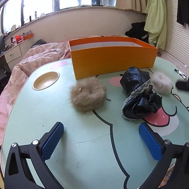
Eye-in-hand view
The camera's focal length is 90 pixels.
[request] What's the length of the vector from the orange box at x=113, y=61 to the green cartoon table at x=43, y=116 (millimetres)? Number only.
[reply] 176
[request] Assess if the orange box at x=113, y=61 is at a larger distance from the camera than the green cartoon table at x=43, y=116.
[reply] Yes.
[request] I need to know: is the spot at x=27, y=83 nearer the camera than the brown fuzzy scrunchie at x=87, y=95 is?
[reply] No.
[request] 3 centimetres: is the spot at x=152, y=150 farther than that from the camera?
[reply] Yes.
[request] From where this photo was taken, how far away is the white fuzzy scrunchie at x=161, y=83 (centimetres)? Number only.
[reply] 13.6
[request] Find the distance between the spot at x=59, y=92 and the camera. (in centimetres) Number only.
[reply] 16.8
